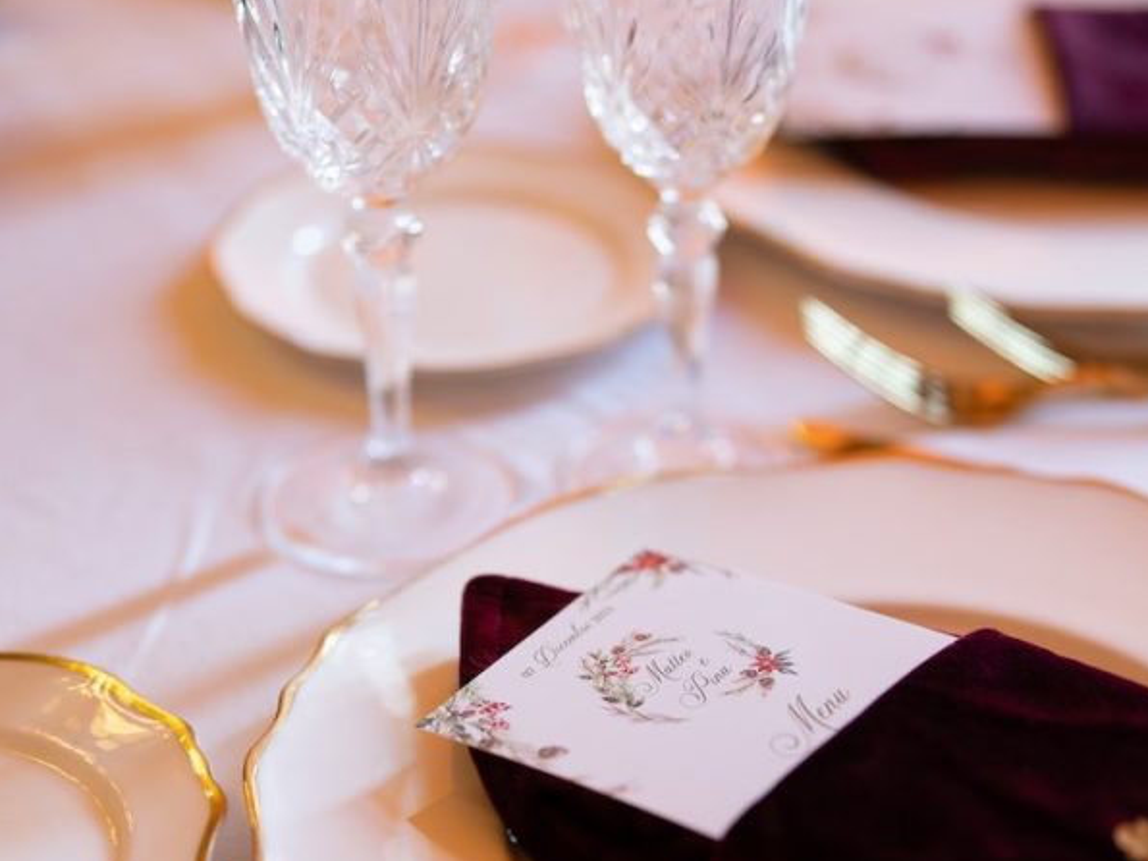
What width must the gripper clear to close on the glass stem @ column 384, row 319, in centimeters? 1.3
Checking: how far is the menu card @ column 685, row 688 from my camera right now, in centimeters? 57.0
The crystal wine glass @ column 367, row 93 and the menu card @ column 685, row 688: distance, in centimeters? 16.6
